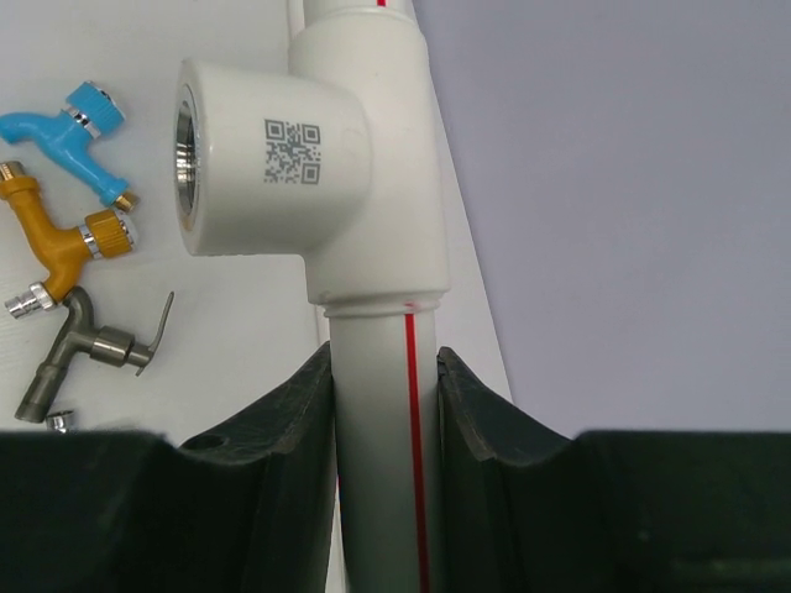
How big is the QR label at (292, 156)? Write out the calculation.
Physical span ≈ 1.1 cm
Edges: (292, 183), (294, 123)
Apparent span = √((294 - 292)² + (183 - 123)²) = 60 px
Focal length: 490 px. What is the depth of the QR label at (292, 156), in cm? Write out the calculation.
Depth = focal length × physical span / apparent span = 490 × 1.1 / 60 = 9.0 cm
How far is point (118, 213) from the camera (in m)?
0.398
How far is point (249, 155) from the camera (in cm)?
8.3
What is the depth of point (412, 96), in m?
0.101
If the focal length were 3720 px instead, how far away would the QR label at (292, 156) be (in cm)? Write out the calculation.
Depth = focal length × physical span / apparent span = 3720 × 1.1 / 60 = 68.2 cm
